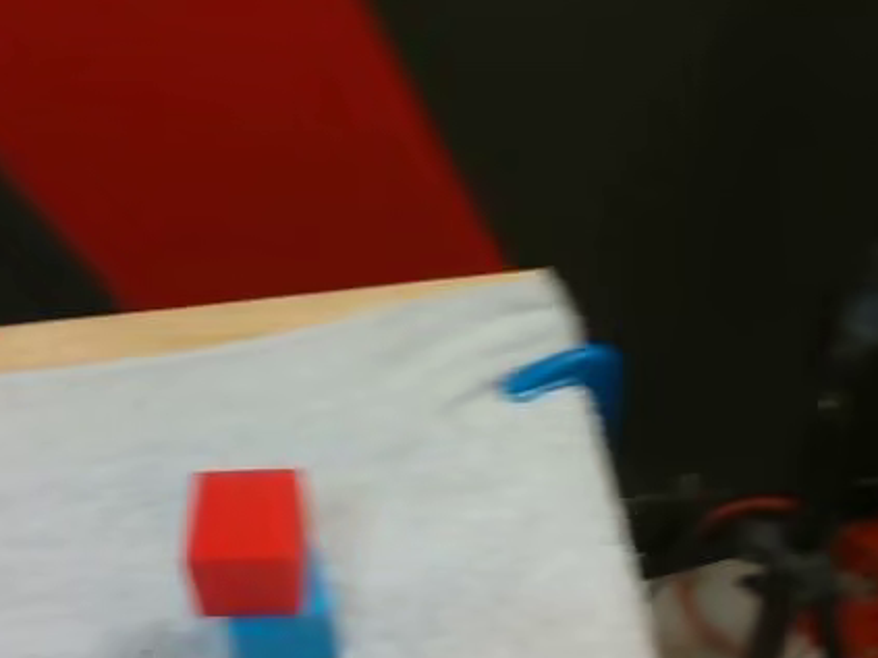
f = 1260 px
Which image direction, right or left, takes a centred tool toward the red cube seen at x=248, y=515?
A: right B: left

B

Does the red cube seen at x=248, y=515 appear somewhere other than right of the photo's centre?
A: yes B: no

A

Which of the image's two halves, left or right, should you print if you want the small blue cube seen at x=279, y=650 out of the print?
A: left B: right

B

